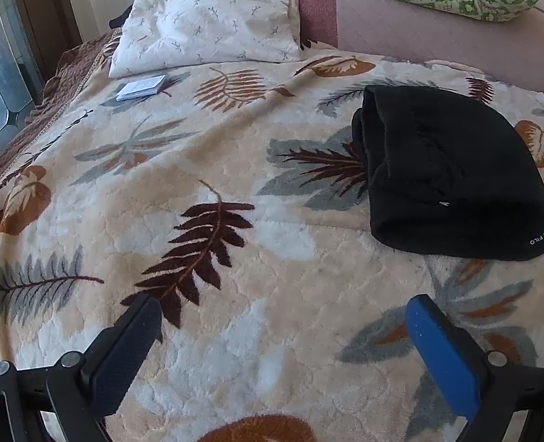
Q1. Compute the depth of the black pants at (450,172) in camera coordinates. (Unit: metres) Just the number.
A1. 0.182

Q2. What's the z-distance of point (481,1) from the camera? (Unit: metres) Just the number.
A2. 0.323

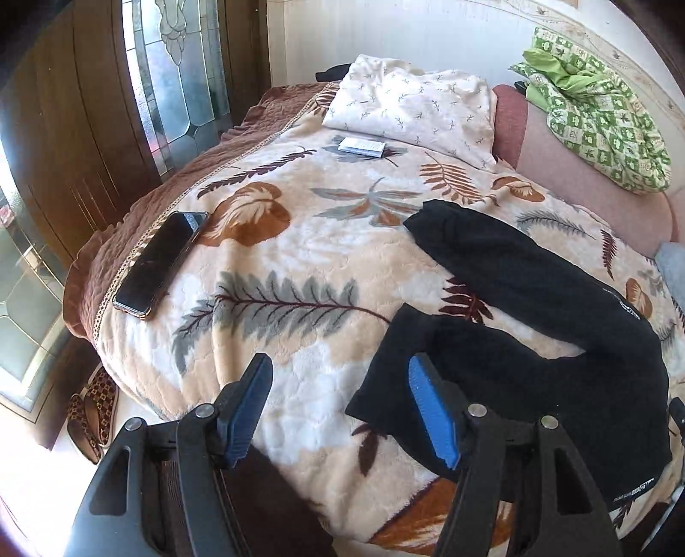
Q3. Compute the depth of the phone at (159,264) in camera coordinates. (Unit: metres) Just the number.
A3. 0.254

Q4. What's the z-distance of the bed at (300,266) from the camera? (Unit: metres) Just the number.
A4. 0.261

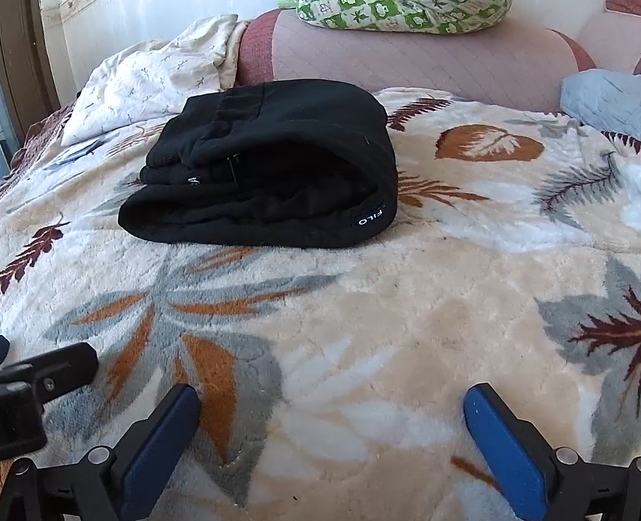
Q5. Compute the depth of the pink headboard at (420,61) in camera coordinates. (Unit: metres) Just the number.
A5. 0.495

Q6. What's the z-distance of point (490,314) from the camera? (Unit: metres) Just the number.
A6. 0.128

